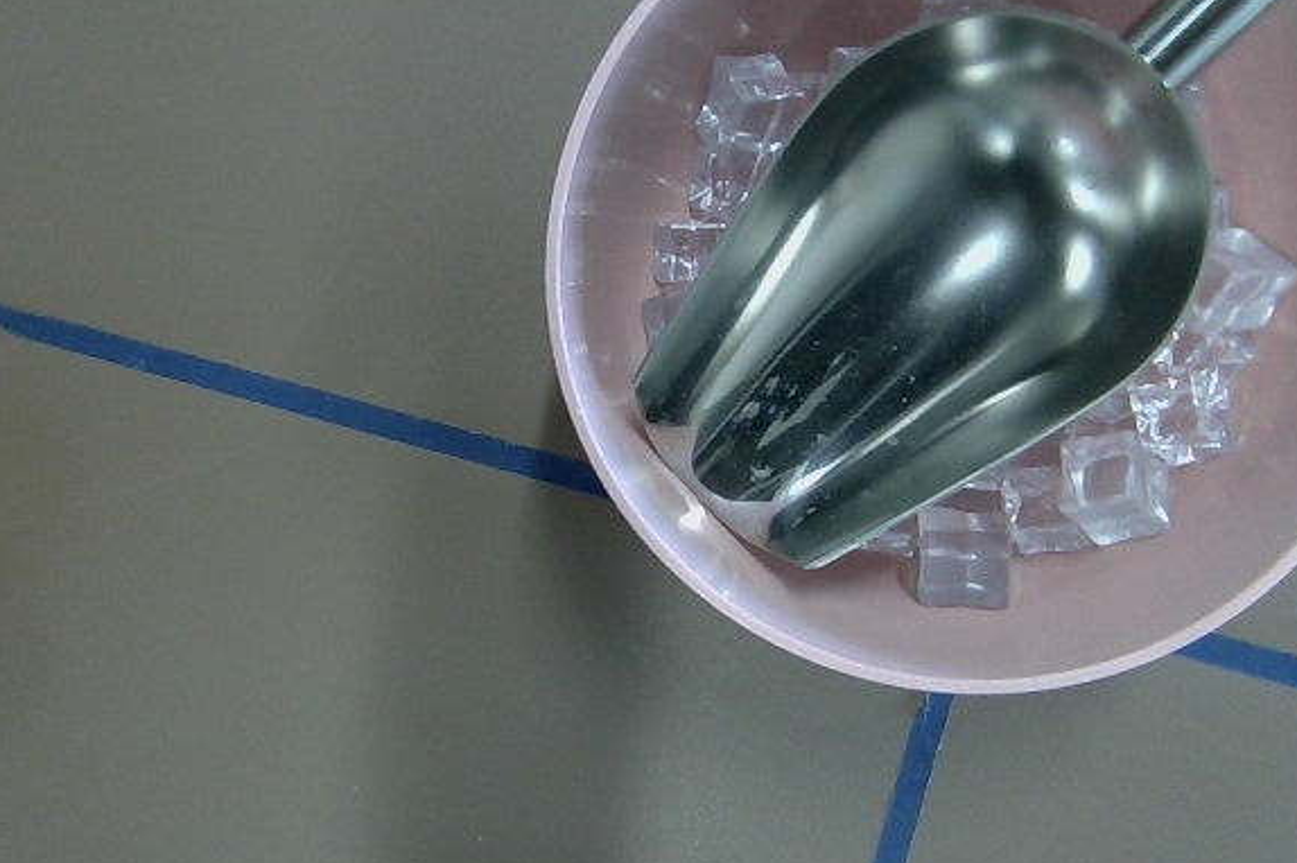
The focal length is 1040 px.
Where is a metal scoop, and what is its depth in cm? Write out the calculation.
Pixel: (965, 249)
Edges: (902, 38), (1128, 376)
Size in the image = sqrt((1128 - 902)^2 + (376 - 38)^2) = 407 px
Physical size: about 9.4 cm
Distance from the camera = focal length * physical size / size in the image = 1040 * 9.4 / 407 = 24.0 cm
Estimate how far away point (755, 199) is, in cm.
26.1
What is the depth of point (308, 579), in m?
0.359
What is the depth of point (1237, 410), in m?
0.279
